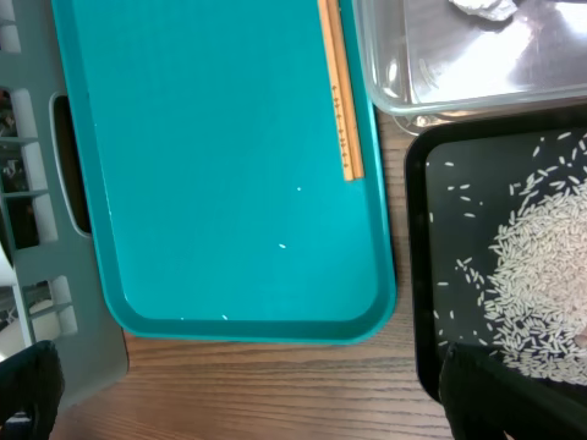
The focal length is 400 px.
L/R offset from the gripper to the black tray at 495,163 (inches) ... right by 6.4
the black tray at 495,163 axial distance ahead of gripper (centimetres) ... 18.4
